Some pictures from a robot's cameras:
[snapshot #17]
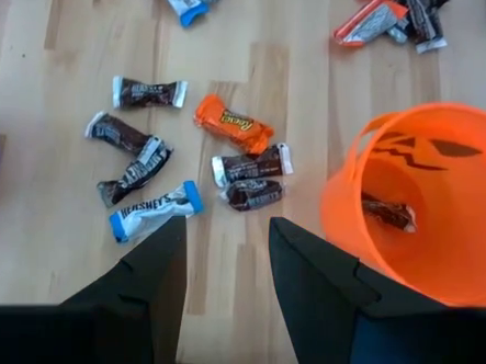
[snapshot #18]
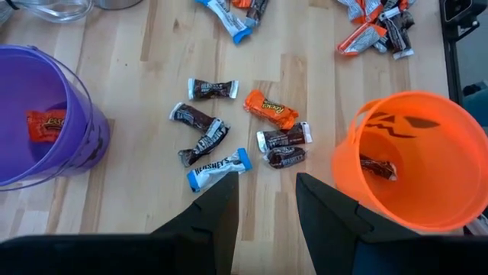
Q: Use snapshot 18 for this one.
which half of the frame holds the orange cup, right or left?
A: right
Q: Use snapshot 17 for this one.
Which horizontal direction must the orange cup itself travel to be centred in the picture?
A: left
